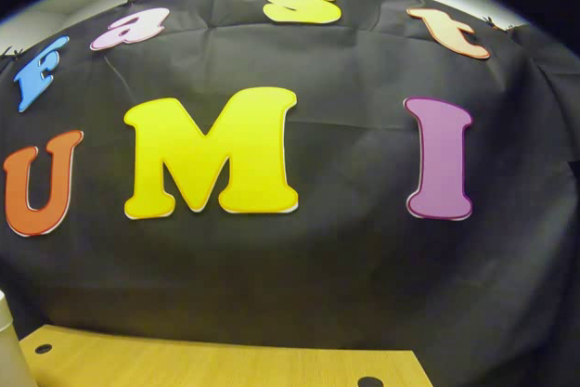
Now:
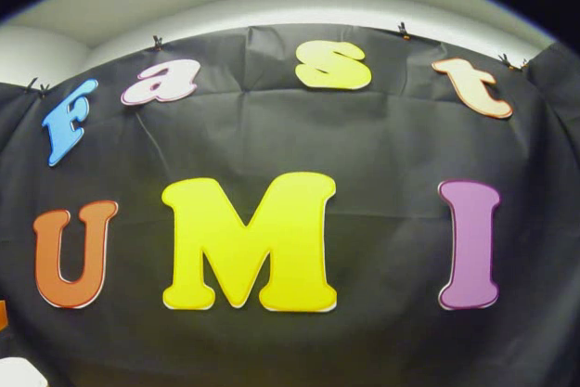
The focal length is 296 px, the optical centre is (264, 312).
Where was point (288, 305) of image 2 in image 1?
[248, 207]
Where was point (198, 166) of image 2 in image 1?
[160, 91]
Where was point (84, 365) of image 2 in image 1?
[53, 291]
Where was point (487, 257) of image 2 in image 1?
[459, 170]
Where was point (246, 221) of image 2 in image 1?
[205, 131]
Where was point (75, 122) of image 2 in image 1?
[45, 72]
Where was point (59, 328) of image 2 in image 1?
[29, 258]
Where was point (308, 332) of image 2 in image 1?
[271, 236]
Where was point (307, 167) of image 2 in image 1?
[269, 83]
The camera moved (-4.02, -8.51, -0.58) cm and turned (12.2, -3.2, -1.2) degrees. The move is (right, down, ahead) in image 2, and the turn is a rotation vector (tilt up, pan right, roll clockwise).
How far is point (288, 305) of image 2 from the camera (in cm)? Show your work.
Match in image 1: (248, 207)
Lens distortion: too large to triangulate
Depth ~ 54.6 cm
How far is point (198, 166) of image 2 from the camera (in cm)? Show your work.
Match in image 1: (160, 91)
Lens distortion: too large to triangulate
Depth ~ 53.6 cm
